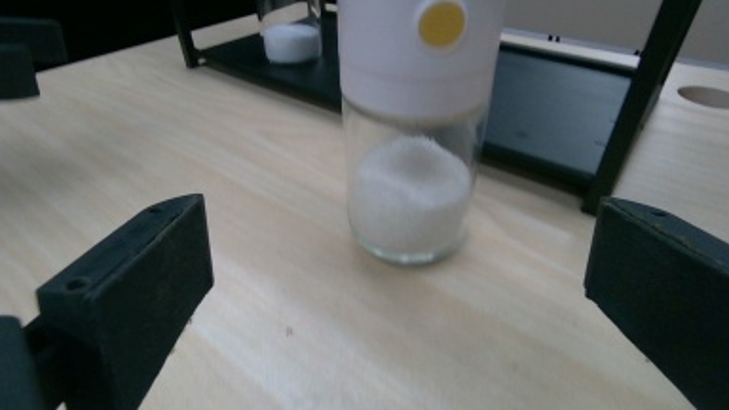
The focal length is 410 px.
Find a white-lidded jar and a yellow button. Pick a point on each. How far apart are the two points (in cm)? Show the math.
White-lidded jar: pixel (422, 2), depth ~ 12.2 cm
Yellow button: pixel (441, 25), depth ~ 12.6 cm
Difference across the image ~ 0.8 cm
Depth difference = 12.6 - 12.2 = 0.4 cm
Total distance = sqrt(difference across the image**2 + depth difference**2) = sqrt(0.8**2 + 0.4**2) = 0.9 cm
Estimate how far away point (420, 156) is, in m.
0.157
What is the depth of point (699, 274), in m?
0.066
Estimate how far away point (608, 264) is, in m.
0.086
